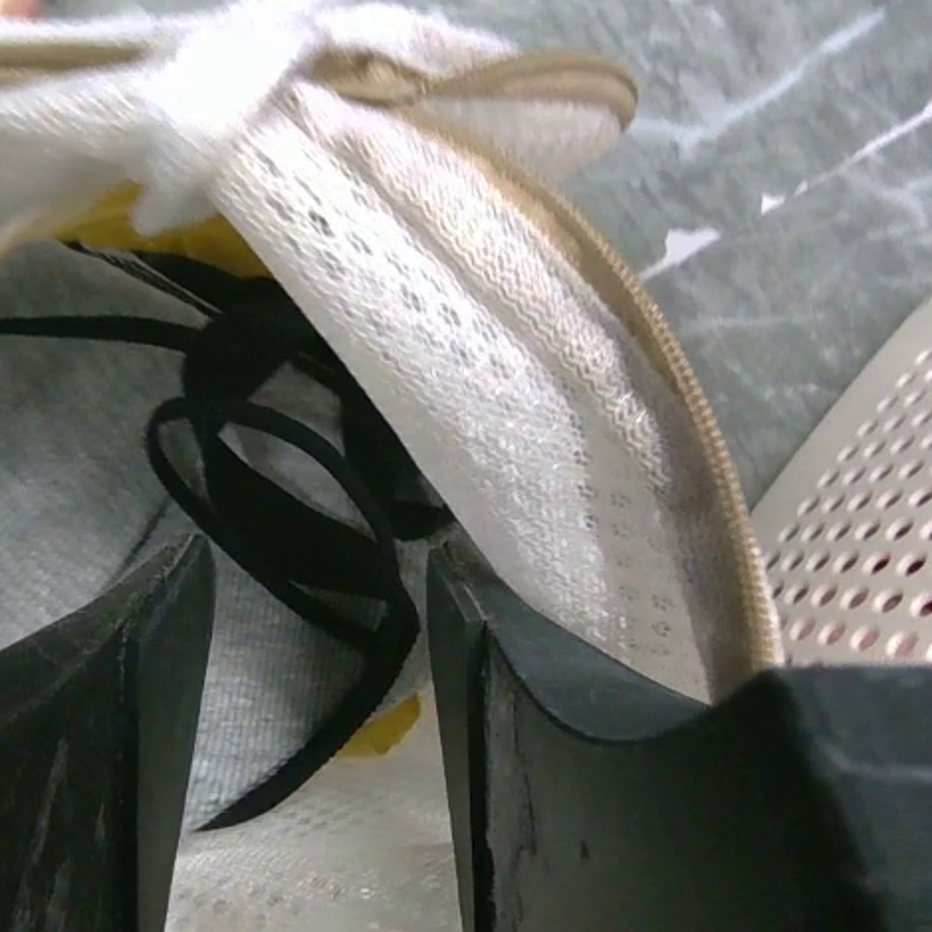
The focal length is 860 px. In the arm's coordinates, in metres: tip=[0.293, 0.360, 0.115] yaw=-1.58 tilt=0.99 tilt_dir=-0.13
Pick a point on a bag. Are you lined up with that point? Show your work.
Bag: pixel (310, 137)
Going straight down, the gripper lands at: (296, 557)
Offset right in the picture ≈ -0.008 m
Offset up in the picture ≈ 0.049 m
Picture right, in the arm's axes = (cos(yaw), sin(yaw)) = (cos(-1.58), sin(-1.58)) = (-0.009, -1.000)
Picture up, in the arm's axes = (-sin(yaw), cos(yaw)) = (1.000, -0.009)
Move = offset right × picture right + offset up × picture up = -0.008 × (-0.009, -1.000) + 0.049 × (1.000, -0.009) = (0.049, 0.008) m
Goal = tip + move = (0.293, 0.360) + (0.049, 0.008) = (0.342, 0.368) m
Distance to move = √(0.049² + 0.008²) = 0.050 m
Lined up (within 0.02 m)? 0.050 ≥ 0.02, so no
